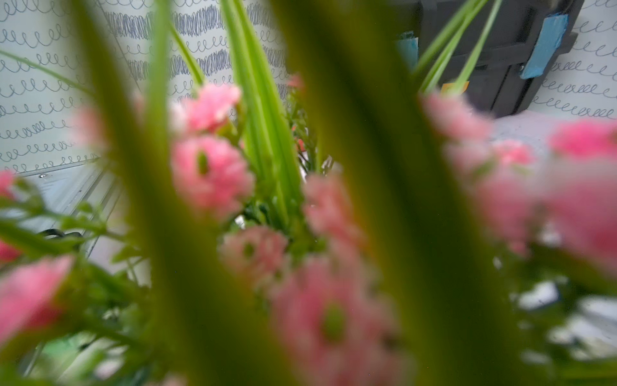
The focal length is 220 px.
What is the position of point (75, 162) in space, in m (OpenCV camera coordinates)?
(-0.404, -0.044, 0.378)

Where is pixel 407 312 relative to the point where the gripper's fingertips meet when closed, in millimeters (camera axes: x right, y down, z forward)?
(23, -25, -46)

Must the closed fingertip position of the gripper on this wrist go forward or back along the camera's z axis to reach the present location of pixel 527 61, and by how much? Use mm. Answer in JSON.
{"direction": "forward", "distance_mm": 217}

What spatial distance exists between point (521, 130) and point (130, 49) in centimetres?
62.8

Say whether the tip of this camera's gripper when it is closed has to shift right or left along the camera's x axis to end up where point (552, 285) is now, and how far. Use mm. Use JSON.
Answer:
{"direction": "right", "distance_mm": 58}

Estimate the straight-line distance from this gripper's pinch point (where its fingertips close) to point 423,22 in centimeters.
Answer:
29.2

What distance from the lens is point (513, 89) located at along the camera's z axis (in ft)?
1.131

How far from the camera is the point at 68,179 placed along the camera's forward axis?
1.098 feet

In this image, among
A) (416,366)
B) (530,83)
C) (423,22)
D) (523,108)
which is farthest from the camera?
(523,108)

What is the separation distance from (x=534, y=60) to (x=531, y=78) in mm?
41

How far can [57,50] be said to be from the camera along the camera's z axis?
302 millimetres

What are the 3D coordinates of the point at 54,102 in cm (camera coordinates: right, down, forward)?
(-38.4, -12.4, 32.9)

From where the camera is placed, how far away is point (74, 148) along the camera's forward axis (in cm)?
36.8

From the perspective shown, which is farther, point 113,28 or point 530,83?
point 530,83

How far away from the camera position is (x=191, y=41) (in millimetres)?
347

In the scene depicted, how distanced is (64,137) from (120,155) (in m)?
0.460

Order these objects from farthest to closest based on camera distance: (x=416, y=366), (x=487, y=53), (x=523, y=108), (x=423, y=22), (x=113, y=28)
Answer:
(x=523, y=108)
(x=113, y=28)
(x=487, y=53)
(x=423, y=22)
(x=416, y=366)

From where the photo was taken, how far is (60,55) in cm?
30.6

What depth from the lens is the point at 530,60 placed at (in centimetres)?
31.1

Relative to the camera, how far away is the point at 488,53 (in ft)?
0.927

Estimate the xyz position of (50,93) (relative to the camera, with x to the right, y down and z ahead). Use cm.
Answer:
(-38.2, -13.4, 32.2)

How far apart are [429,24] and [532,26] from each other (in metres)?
0.171

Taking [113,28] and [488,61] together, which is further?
[113,28]

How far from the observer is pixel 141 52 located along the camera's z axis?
1.092ft

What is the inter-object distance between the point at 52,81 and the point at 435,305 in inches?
20.16

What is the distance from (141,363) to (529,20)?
18.97 inches

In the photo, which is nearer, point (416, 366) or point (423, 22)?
point (416, 366)
